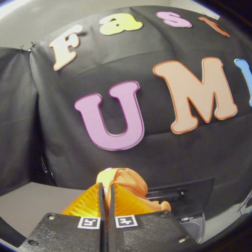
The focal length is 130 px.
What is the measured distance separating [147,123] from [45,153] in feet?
2.08

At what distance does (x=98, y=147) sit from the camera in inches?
22.63

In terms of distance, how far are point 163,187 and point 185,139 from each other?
0.26 meters

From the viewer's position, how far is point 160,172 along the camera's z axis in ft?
1.70

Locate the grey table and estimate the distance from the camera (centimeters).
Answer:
(32, 207), 21.8 centimeters

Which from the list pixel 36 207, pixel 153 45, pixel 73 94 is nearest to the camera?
pixel 36 207

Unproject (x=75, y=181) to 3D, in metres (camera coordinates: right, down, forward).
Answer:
(-0.294, 0.380, 0.636)

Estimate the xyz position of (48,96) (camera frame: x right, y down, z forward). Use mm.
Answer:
(-442, -209, 604)

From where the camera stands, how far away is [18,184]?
38.4cm

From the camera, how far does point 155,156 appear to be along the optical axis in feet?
1.68

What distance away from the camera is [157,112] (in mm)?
479

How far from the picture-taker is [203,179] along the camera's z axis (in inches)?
10.64

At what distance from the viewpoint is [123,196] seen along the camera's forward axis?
0.10 m

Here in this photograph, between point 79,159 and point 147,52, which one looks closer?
point 147,52

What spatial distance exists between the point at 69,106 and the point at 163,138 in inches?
18.77

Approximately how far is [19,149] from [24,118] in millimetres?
200

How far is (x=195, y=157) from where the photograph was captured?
18.46 inches

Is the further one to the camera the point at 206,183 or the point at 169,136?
the point at 169,136
